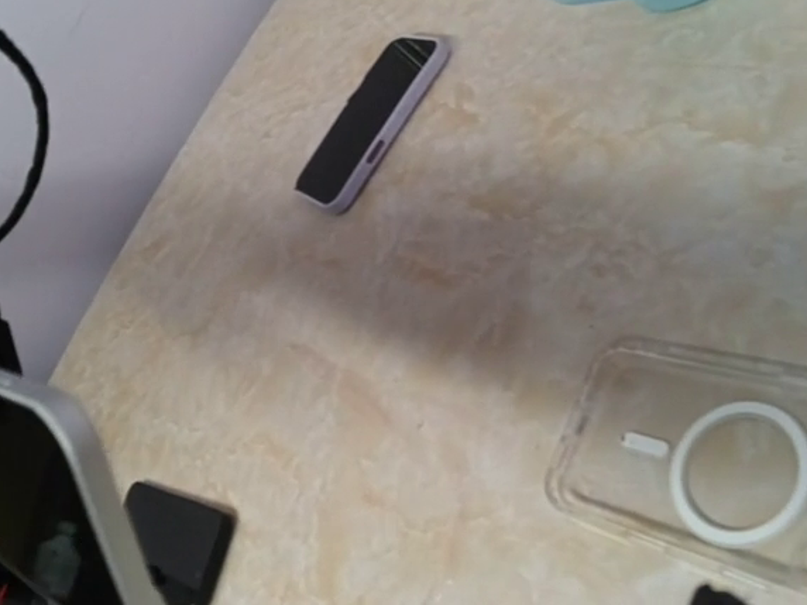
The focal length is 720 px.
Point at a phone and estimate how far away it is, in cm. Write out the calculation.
Location: (411, 62)
Edges: (316, 203), (427, 36)
Size in the image = √((427 - 316)² + (203 - 36)²) = 201 px
True size ≈ 15.1 cm
Depth = focal length × true size / size in the image = 720 × 15.1 / 201 = 54.1 cm
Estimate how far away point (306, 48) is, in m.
0.711
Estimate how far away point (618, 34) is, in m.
0.400
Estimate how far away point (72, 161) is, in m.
0.813
